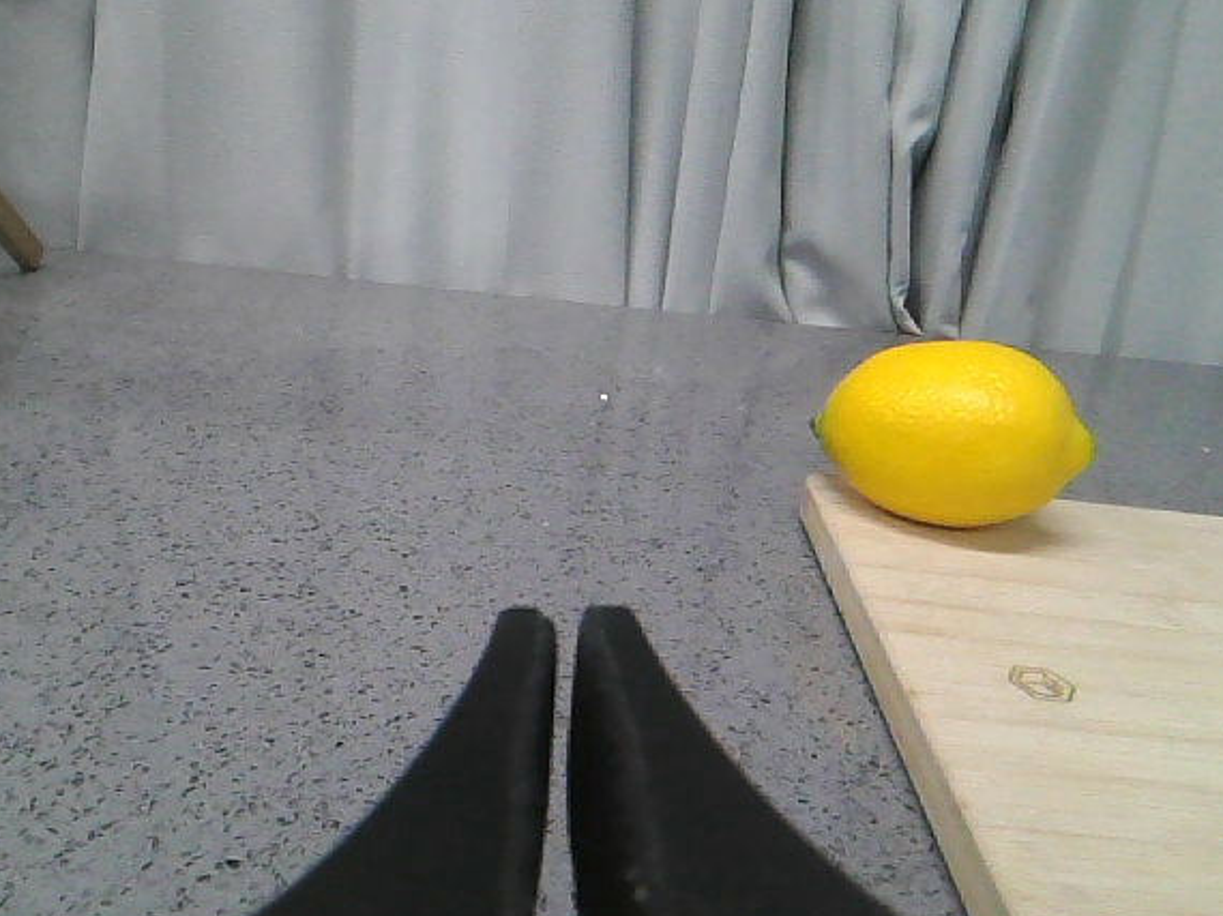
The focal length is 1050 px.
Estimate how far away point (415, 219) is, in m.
0.728
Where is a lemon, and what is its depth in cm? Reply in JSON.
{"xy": [953, 434], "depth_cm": 35.5}
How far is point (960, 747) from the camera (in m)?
0.262
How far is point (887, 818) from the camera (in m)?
0.262
